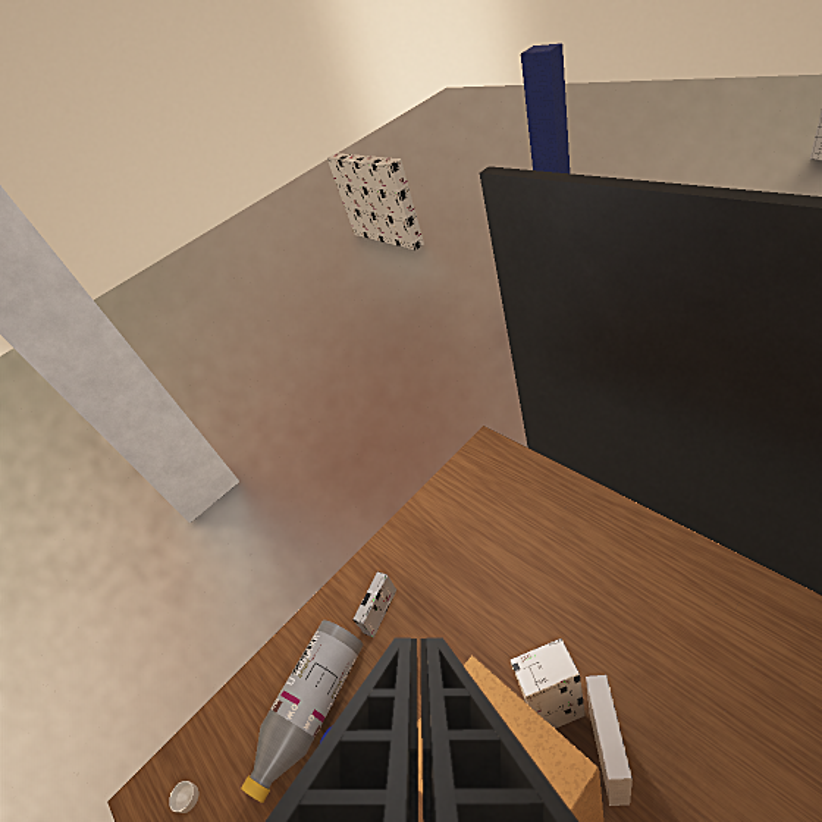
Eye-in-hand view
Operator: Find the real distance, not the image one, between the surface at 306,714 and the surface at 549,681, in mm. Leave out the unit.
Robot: 297
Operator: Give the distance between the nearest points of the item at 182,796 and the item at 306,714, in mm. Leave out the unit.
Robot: 77
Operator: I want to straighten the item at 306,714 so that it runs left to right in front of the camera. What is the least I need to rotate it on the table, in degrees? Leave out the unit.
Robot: 62
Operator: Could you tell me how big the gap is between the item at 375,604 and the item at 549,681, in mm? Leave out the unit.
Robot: 212
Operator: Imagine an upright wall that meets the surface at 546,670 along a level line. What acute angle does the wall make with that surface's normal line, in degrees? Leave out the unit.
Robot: 0
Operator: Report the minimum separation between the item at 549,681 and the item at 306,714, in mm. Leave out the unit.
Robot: 210
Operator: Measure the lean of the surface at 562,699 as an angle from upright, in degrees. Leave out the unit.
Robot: 0
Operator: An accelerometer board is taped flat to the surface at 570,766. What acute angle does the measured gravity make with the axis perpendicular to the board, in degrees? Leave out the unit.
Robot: 0
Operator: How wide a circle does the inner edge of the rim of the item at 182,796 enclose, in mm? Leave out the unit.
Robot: 28
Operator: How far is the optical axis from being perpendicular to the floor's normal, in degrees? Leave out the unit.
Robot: 43
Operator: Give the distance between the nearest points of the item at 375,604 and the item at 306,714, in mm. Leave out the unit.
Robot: 17
